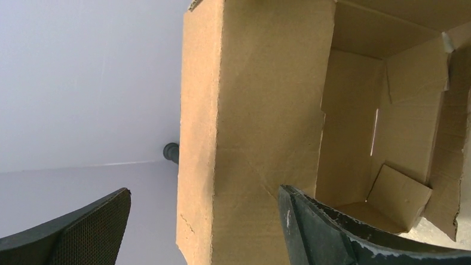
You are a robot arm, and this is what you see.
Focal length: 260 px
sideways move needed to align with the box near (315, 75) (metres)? right by 0.063 m
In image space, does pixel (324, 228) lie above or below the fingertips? below
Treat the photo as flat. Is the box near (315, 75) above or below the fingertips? above
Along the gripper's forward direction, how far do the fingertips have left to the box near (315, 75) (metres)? 0.051 m
